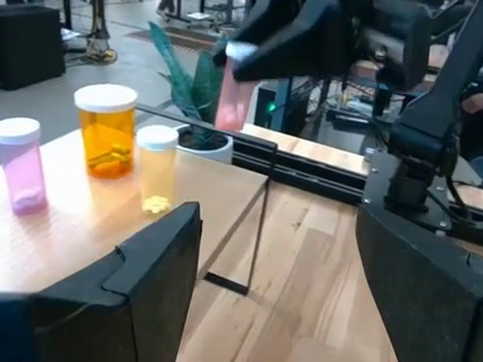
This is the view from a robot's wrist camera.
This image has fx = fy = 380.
<question>What's the overall length of the small yellowish vial?</question>
<answer>About 6.5 centimetres</answer>
